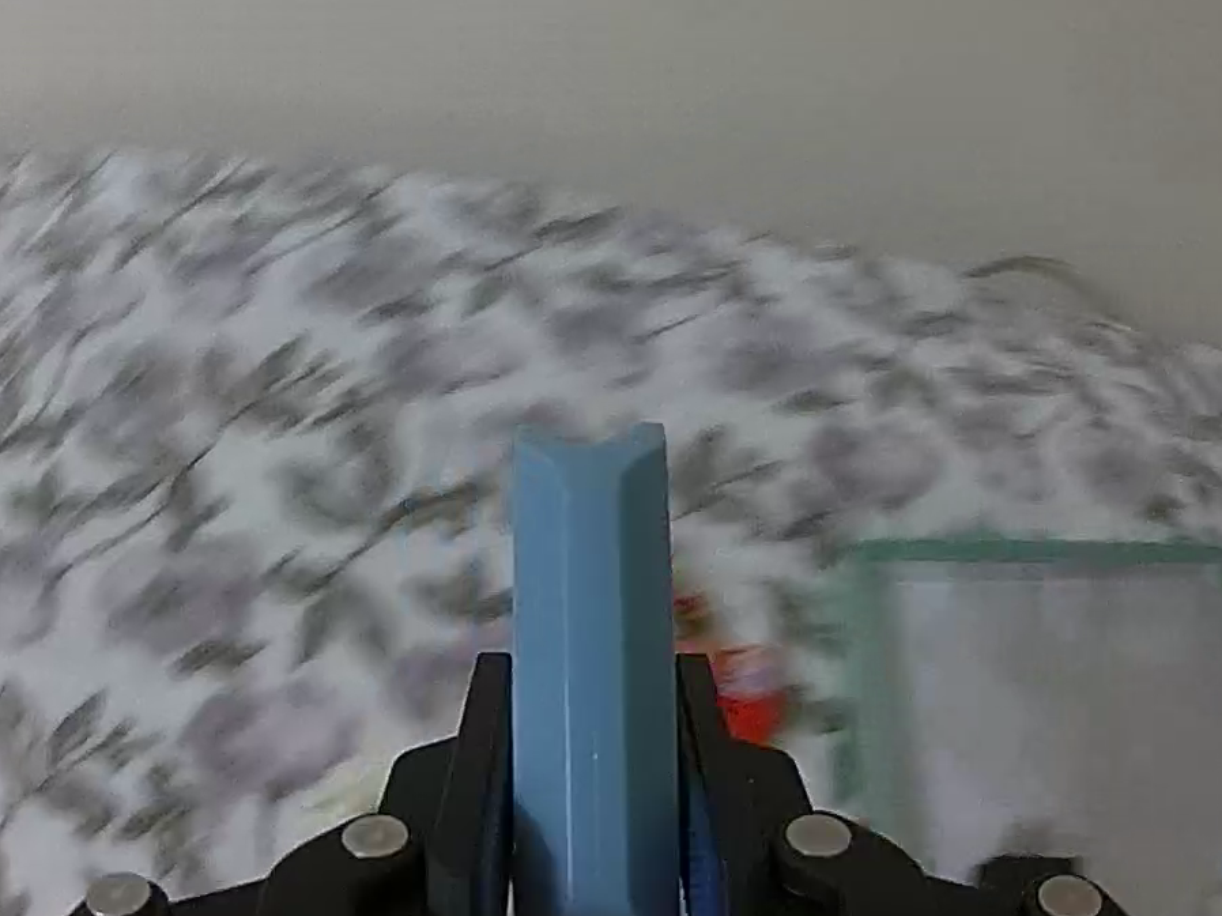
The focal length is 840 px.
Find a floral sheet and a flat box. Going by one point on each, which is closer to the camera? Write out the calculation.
Floral sheet: at (44, 485), depth: about 31.9 cm
Flat box: at (595, 716), depth: about 8.6 cm
Compare the depths: 8.6 < 31.9
Answer: flat box
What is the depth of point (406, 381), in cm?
37.1
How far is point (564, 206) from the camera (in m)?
0.450
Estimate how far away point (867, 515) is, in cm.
35.4
